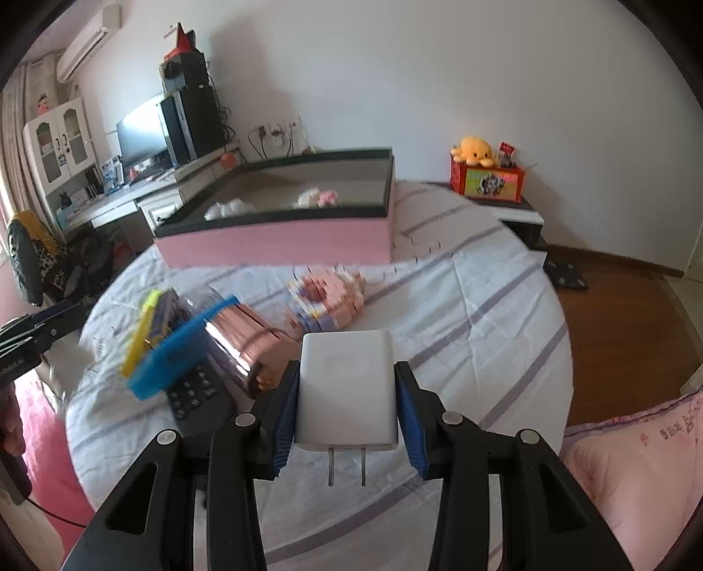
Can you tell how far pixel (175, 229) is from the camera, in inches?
10.1 in
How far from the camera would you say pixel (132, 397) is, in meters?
0.159 m
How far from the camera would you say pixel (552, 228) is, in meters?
1.223 m
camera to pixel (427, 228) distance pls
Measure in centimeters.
28.0 cm
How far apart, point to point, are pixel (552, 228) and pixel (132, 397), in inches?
72.2 in
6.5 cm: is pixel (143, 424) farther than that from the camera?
Yes
